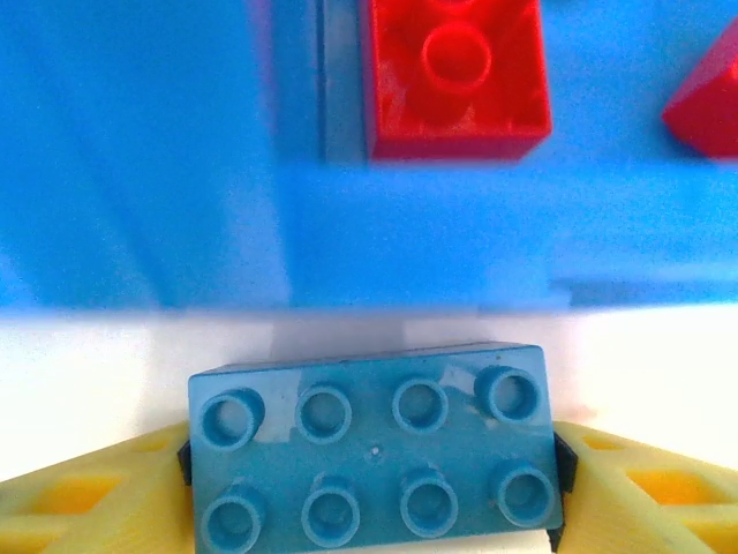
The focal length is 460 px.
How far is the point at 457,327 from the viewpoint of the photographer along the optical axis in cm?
10.1

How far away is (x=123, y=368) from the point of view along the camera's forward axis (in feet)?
0.31

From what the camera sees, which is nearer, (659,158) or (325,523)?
(325,523)

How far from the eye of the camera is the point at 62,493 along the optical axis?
0.07 meters

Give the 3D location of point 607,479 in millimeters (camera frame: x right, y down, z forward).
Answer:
(35, 30, 67)

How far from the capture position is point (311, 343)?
0.10m

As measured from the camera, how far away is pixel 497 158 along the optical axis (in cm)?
9.0

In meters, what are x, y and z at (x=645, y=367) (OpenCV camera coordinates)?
(0.063, 0.021, 0.103)

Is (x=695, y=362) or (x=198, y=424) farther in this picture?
(x=695, y=362)

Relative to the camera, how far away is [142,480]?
6.8 centimetres

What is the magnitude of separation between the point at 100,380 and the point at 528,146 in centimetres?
9.8

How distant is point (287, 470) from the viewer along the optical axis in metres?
0.07

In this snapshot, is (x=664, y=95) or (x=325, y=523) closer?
(x=325, y=523)

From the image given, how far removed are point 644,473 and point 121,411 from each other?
97mm

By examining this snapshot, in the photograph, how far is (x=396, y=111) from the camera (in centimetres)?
8.5

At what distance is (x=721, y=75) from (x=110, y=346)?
0.13m

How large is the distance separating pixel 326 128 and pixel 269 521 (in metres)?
0.07

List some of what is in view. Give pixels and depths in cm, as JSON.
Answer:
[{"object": "blue brick", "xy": [375, 456], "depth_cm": 7.5}]
